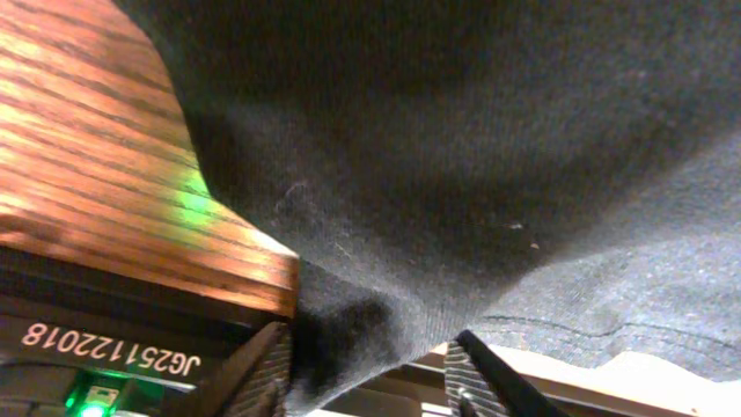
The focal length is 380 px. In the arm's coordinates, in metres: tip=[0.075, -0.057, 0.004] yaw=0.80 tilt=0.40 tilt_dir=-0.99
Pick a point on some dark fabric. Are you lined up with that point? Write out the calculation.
Dark fabric: at (477, 146)
Where the gripper would land: (367, 342)
Gap right in the picture ≈ 0.017 m
Gap up in the picture ≈ 0.056 m
Picture right, in the arm's axes = (cos(yaw), sin(yaw)) = (cos(0.80), sin(0.80)) = (0.697, 0.717)
Picture up, in the arm's axes = (-sin(yaw), cos(yaw)) = (-0.717, 0.697)
Move = gap right * picture right + gap up * picture up = 0.017 * (0.697, 0.717) + 0.056 * (-0.717, 0.697) = (-0.028, 0.051) m
New position = tip + move = (0.075, -0.057) + (-0.028, 0.051) = (0.047, -0.006) m
Distance to move = sqrt((-0.028)^2 + 0.051^2) = 0.058 m
Lined up (within 0.02 m)? 0.058 >= 0.02, so no
